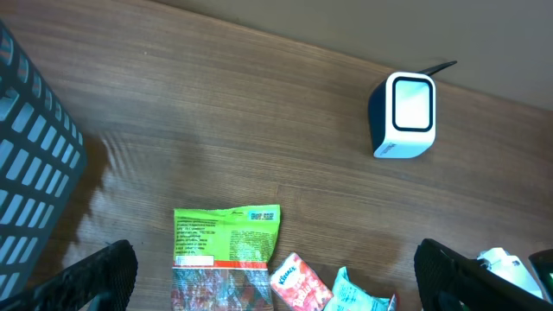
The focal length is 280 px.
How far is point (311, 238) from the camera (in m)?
0.412
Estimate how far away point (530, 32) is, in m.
0.433
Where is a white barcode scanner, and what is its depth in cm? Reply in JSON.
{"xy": [402, 100], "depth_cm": 42.9}
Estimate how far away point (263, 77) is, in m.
0.490
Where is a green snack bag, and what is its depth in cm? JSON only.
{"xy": [225, 238], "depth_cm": 36.3}
